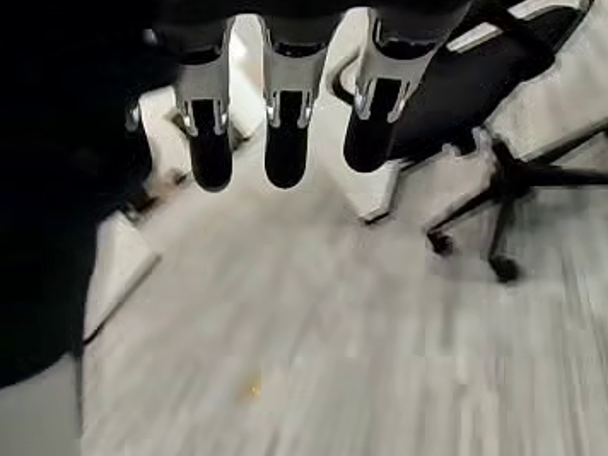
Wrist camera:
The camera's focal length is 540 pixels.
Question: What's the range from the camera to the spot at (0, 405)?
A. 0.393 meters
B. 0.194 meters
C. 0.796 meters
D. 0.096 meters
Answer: D. 0.096 meters

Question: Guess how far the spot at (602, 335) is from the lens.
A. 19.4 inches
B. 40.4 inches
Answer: B. 40.4 inches

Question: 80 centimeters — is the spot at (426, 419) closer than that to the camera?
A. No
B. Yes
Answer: A. No

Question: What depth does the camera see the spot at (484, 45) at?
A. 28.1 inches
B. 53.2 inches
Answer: B. 53.2 inches

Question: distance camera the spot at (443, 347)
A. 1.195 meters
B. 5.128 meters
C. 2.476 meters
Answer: A. 1.195 meters

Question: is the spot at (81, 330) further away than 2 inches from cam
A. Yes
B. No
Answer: A. Yes

